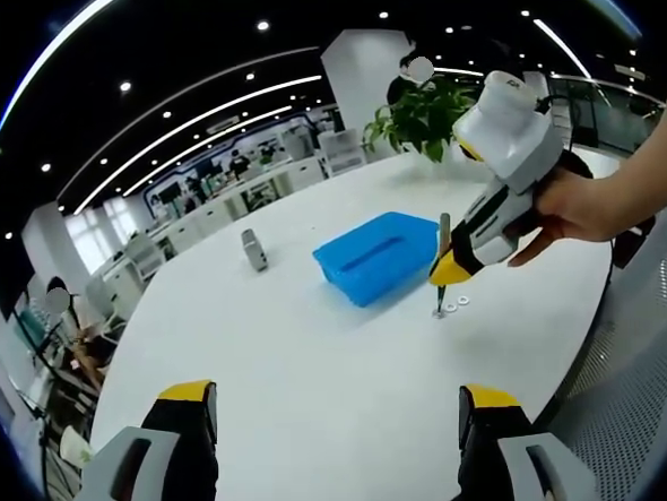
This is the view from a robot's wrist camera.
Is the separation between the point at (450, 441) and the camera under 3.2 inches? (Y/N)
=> N.
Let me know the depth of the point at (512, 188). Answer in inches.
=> 5.1
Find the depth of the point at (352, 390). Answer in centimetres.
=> 20.7
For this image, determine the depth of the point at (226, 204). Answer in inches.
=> 101.4
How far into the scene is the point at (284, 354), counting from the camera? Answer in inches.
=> 10.9
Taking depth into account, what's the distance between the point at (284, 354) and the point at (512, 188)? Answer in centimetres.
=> 29.8
